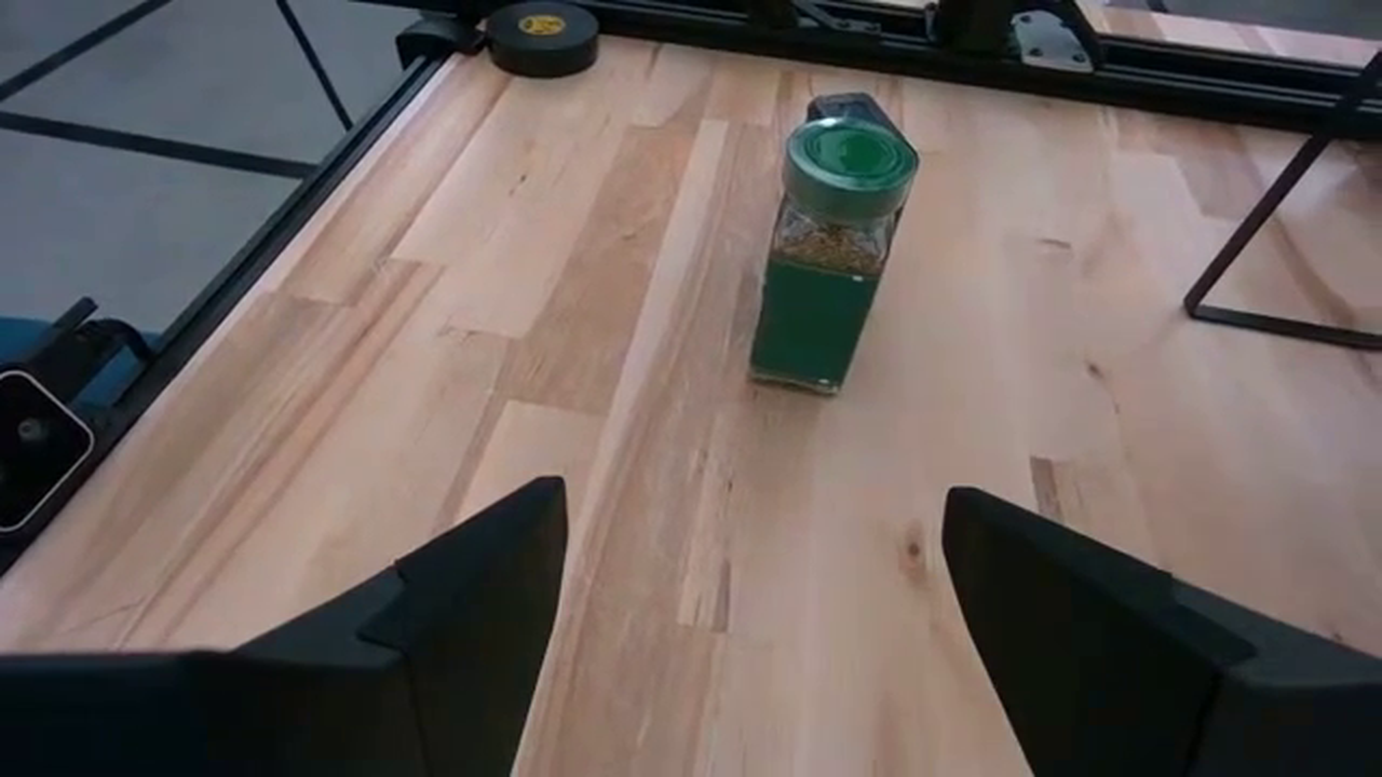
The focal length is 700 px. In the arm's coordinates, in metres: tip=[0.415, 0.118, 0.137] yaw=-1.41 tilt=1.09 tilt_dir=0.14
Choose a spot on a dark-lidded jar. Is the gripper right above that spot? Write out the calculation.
Dark-lidded jar: at (851, 160)
Going straight down, the gripper lands at: (711, 760)
Error right in the picture ≈ 0.044 m
Error up in the picture ≈ 0.158 m
Picture right, in the arm's axes = (cos(yaw), sin(yaw)) = (cos(-1.41), sin(-1.41)) = (0.160, -0.987)
Picture up, in the arm's axes = (-sin(yaw), cos(yaw)) = (0.987, 0.160)
Move = error right × picture right + error up × picture up = 0.044 × (0.160, -0.987) + 0.158 × (0.987, 0.160) = (0.163, -0.018) m
New position = tip + move = (0.415, 0.118) + (0.163, -0.018) = (0.578, 0.100) m
Length of the move = √(0.163² + (-0.018)²) = 0.164 m
Lined up (within 0.02 m)? 0.164 ≥ 0.02, so no
